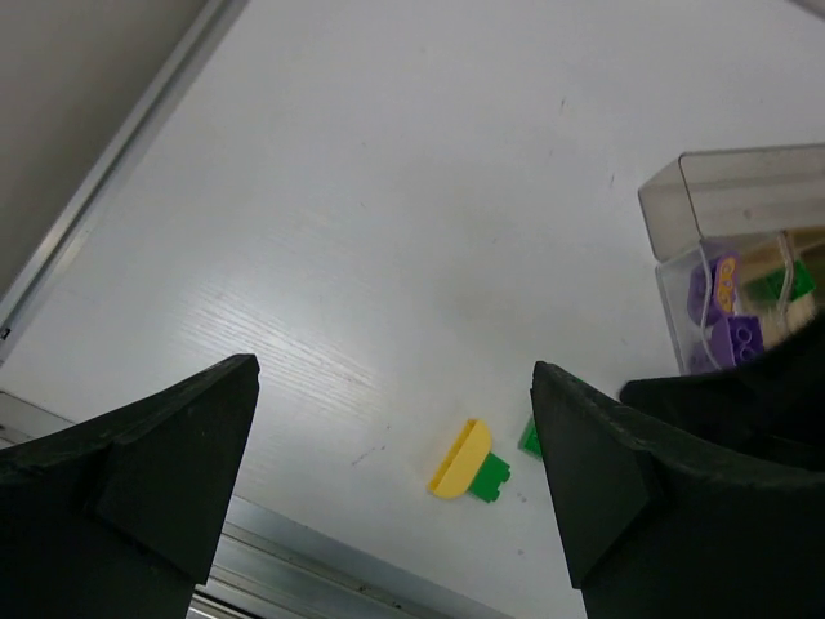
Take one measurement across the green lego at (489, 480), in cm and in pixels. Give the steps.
True span ≈ 3.1 cm
Edges: (480, 498), (501, 460)
Apparent span = √((501 − 480)² + (498 − 460)²) = 43 px
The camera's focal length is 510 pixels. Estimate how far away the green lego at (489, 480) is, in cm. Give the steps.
Depth = focal length × true span / apparent span = 510 × 3.1 / 43 = 36.8 cm
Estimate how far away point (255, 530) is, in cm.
36.2
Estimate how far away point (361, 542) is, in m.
0.37
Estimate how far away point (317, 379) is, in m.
0.39
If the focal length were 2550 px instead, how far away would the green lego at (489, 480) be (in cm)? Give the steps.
Depth = focal length × true span / apparent span = 2550 × 3.1 / 43 = 183.8 cm
